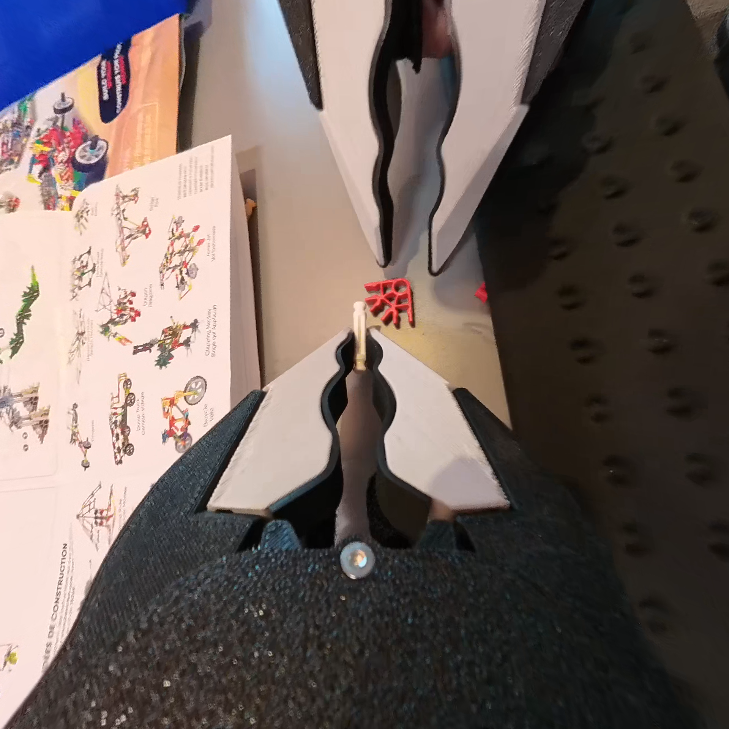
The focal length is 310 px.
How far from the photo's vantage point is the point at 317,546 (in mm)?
145

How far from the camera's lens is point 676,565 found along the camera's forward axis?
97 millimetres

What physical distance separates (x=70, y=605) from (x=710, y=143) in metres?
0.368

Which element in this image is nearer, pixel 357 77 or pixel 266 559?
pixel 266 559

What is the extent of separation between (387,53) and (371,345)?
100mm

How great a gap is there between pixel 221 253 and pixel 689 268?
0.664ft

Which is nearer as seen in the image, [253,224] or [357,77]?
[357,77]

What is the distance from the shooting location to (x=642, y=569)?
0.099 m

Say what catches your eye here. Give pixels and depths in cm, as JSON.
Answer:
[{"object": "red fan-shaped connector", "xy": [390, 302], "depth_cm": 15.9}, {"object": "short white rod", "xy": [360, 337], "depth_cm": 13.2}, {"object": "open instruction booklet", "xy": [118, 315], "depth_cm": 17.7}, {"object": "colourful box", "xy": [98, 130], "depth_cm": 23.5}]

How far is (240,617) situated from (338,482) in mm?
32

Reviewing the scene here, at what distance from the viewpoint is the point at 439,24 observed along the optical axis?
0.112 meters

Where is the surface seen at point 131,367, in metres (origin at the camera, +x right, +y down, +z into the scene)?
(-0.127, 0.002, 0.167)

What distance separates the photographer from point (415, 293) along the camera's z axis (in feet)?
0.513

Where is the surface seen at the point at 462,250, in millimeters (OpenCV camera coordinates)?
(49, -58, 154)

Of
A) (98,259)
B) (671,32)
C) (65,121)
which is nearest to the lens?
(671,32)

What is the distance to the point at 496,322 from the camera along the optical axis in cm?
13.7

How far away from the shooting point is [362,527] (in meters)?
0.143

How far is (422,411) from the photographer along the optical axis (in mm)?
87
